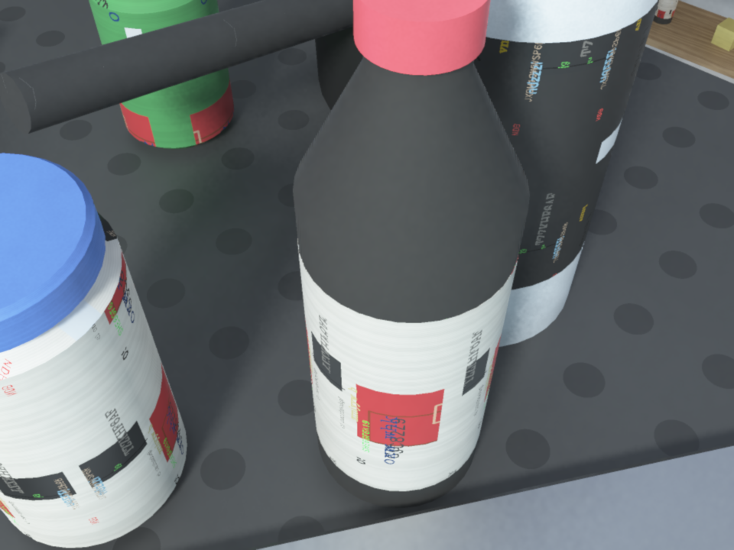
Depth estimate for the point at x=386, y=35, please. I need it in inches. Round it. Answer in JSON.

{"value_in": 7}

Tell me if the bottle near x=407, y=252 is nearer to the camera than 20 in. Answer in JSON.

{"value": true}

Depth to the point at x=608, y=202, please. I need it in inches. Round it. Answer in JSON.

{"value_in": 16}

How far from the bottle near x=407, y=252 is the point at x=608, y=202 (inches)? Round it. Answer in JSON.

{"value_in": 10}

